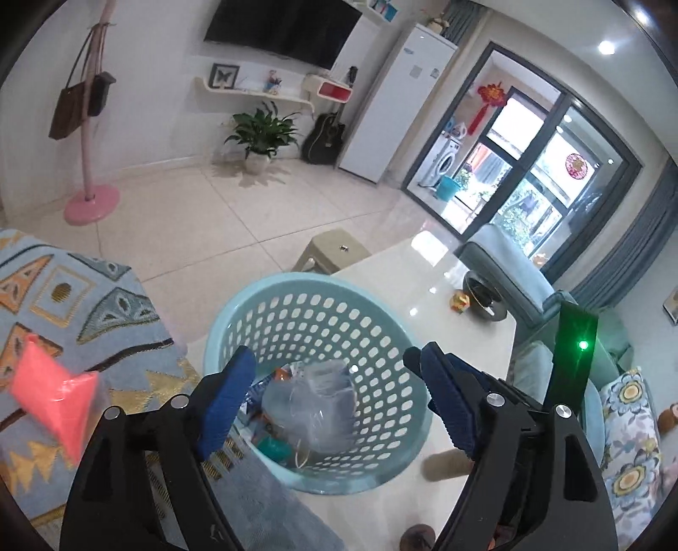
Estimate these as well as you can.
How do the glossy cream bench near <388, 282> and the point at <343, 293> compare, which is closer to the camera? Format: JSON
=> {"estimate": "point at <343, 293>"}
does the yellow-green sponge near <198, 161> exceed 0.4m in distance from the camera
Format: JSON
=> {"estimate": null}
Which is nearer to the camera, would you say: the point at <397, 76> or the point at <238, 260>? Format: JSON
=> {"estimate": "point at <238, 260>"}
